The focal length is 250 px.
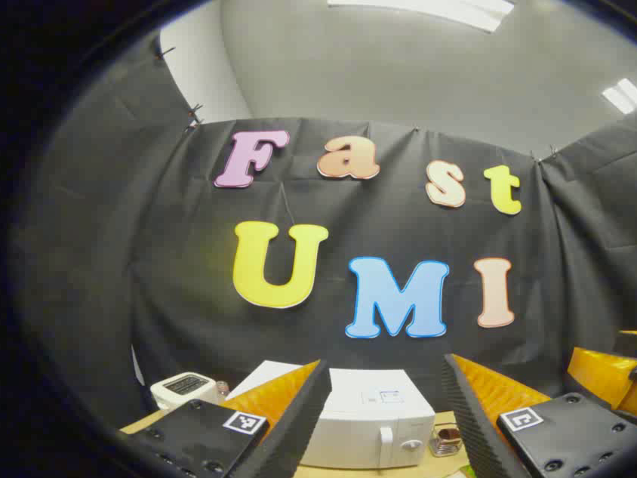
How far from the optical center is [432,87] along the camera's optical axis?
5.078 feet

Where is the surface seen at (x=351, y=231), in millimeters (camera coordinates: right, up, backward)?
(116, 31, -855)

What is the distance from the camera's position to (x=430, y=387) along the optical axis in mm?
642

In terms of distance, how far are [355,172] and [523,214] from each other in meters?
0.815

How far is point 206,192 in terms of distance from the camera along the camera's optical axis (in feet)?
3.113

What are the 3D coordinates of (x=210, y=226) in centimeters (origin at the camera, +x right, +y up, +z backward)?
(-43.6, 6.1, -89.4)

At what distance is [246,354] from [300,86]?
7.877ft

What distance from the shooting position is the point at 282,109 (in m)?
2.209

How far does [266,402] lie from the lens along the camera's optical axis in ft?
0.300

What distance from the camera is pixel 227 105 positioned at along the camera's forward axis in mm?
1873

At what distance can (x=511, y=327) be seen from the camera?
0.658m

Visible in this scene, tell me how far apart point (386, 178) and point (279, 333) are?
2.510 feet

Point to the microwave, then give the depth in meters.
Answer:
(369, 420), 0.337 meters

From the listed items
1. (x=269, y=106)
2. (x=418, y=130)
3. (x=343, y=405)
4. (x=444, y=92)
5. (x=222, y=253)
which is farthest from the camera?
(x=269, y=106)

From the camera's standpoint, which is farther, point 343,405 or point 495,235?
point 495,235

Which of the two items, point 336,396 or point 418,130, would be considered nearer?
point 336,396

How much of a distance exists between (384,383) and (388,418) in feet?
0.560

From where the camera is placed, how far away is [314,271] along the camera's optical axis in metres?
0.811
